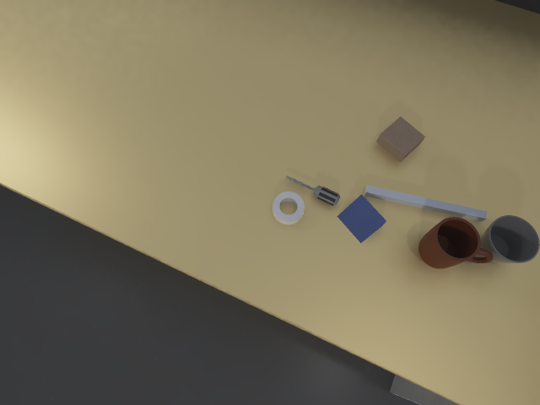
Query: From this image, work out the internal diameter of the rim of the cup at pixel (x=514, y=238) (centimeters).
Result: 7.4 cm
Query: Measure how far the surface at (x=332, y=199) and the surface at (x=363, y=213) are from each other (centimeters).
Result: 6.0 cm
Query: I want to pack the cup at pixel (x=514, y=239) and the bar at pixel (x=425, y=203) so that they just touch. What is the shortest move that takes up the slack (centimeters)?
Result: 1.9 cm
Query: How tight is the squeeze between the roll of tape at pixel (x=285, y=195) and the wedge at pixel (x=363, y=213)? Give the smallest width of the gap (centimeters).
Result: 6.1 cm
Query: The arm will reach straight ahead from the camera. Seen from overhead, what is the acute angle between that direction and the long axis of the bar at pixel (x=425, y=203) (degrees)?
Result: 75 degrees
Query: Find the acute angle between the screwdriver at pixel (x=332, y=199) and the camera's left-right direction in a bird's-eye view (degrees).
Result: 28 degrees
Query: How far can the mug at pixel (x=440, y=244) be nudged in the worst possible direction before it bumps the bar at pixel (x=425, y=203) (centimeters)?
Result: 3.8 cm
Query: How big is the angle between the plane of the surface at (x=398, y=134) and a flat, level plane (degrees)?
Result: 0 degrees
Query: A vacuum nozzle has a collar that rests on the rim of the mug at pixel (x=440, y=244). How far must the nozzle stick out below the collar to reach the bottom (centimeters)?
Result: 7.4 cm
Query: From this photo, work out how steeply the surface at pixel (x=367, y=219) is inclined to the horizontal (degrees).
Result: 30 degrees
